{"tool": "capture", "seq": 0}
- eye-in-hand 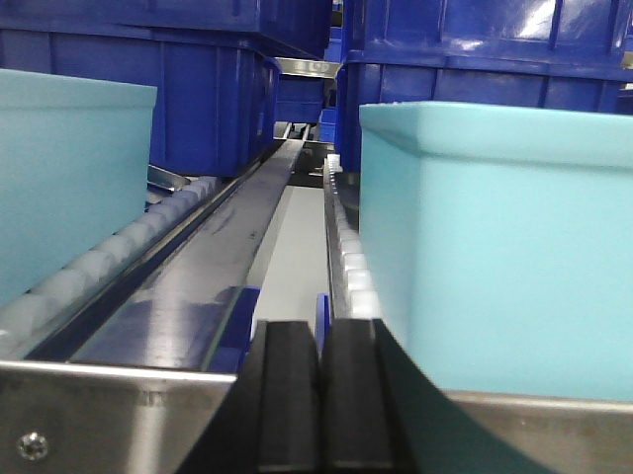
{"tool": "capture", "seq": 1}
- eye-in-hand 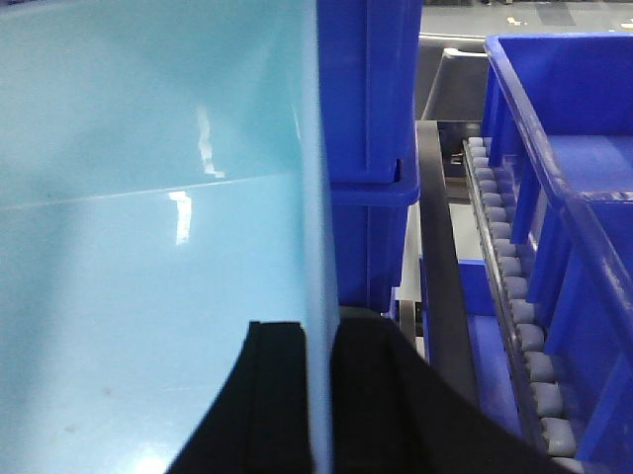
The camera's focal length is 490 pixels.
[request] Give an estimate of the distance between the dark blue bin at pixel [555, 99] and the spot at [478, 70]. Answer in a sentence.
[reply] The distance is about 144 mm.
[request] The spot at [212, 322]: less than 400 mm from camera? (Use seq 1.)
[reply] yes
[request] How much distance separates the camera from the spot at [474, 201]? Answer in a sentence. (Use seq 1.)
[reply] I'd estimate 740 mm.
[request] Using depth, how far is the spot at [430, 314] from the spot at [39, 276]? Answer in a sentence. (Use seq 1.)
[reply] I get 373 mm.
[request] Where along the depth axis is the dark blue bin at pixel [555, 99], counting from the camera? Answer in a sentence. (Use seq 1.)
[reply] The camera is 777 mm from the dark blue bin at pixel [555, 99].
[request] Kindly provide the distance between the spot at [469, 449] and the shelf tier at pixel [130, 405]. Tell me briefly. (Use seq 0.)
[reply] Approximately 149 mm.
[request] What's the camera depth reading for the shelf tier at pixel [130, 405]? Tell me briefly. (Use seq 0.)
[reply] Looks like 183 mm.
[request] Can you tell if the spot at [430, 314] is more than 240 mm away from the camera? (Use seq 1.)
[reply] yes
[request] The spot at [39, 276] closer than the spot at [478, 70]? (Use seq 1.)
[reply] yes
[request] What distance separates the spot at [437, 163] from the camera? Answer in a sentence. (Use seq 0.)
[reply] It's 195 mm away.
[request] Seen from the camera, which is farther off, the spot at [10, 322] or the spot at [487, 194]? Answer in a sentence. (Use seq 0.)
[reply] The spot at [10, 322], it's more distant.
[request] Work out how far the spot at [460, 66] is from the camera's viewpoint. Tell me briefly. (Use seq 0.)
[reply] 588 mm or so.
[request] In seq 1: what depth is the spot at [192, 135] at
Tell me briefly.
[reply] About 255 mm from the camera.
